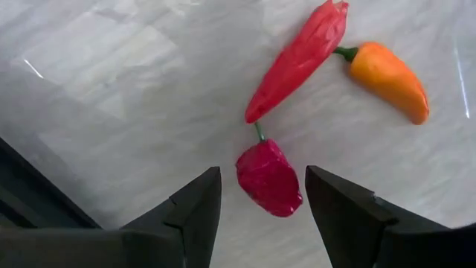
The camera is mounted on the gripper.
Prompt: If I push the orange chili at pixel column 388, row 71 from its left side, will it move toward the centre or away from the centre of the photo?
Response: away from the centre

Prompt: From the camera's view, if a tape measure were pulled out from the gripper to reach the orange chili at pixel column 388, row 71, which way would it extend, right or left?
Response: right

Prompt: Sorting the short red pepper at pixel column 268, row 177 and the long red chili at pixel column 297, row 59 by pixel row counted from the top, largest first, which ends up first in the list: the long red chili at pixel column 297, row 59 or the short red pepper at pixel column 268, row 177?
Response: the short red pepper

